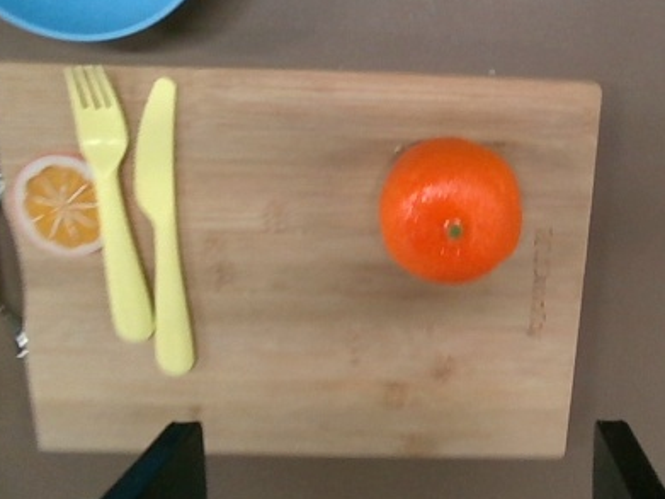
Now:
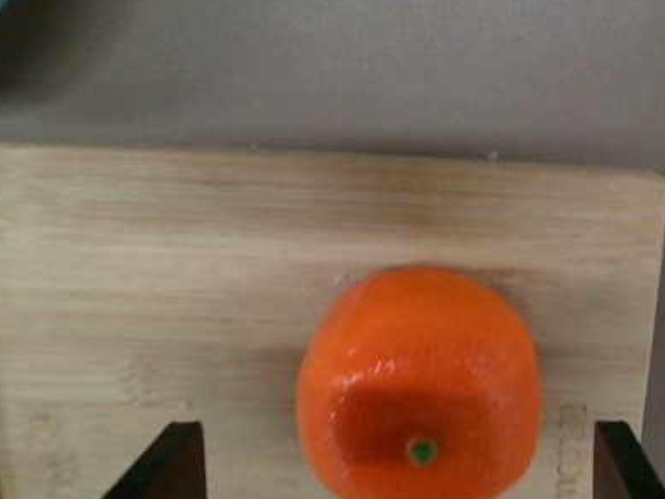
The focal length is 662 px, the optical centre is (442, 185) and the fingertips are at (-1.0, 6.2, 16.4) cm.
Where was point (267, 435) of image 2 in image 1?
[352, 249]
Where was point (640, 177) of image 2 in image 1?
[583, 84]
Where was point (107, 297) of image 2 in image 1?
[253, 163]
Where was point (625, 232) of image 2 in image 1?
[574, 118]
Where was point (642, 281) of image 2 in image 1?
[585, 150]
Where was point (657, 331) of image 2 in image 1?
[596, 183]
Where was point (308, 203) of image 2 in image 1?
[378, 102]
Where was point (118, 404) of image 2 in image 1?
[259, 232]
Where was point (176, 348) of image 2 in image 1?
[295, 195]
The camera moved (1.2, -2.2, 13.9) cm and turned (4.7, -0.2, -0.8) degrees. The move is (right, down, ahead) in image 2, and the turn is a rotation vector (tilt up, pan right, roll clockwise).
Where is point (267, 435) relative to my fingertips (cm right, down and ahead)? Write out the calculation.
Match in image 1: (352, 249)
Lens distortion: small
Corrected for the turn = (352, 249) rotated by (-4.7, 0.2, 0.8) degrees = (352, 303)
Disparity in y = 303 − 435 = -132 px
Pixels from centre = 303 − 185 = 118 px
Depth = (focal length × move down − pixels from centre × move ahead) ÷ disparity = (662 × (-2.2) − 118 × 13.9) ÷ (-132) = (-1456.4 − 1640.2) ÷ (-132) = -3096.6 ÷ (-132) = 23.5 cm
Right of the camera = (x − centre x) × depth ÷ focal length = (267 − 442) × 23.5 ÷ 662 = -6.2 cm
Down from the camera = (y − centre y) × depth ÷ focal length = (435 − 185) × 23.5 ÷ 662 = 8.9 cm
Offset = (right, down, depth) − fingertips = (-6.2, 8.9, 23.5) − (-1.0, 6.2, 16.4) = (-5.2, 2.7, 7.1) cm
Between the fingers? no
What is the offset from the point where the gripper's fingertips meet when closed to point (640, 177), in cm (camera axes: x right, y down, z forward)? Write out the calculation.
Match in image 1: (583, 84)
Lens distortion: small
Corrected for the turn = (583, 84) rotated by (-4.7, 0.2, 0.8) degrees = (585, 141)
Disparity in x = 585 − 640 = -55 px
Pixels from centre = 585 − 442 = 143 px
Depth = (focal length × move right − pixels from centre × move ahead) ÷ disparity = (662 × 1.2 − 143 × 13.9) ÷ (-55) = (794.4 − 1987.7) ÷ (-55) = -1193.3 ÷ (-55) = 21.7 cm
Right of the camera = (x − centre x) × depth ÷ focal length = (640 − 442) × 21.7 ÷ 662 = 6.5 cm
Down from the camera = (y − centre y) × depth ÷ focal length = (177 − 185) × 21.7 ÷ 662 = -0.3 cm
Offset = (right, down, depth) − fingertips = (6.5, -0.3, 21.7) − (-1.0, 6.2, 16.4) = (7.5, -6.5, 5.3) cm
Between the fingers? no
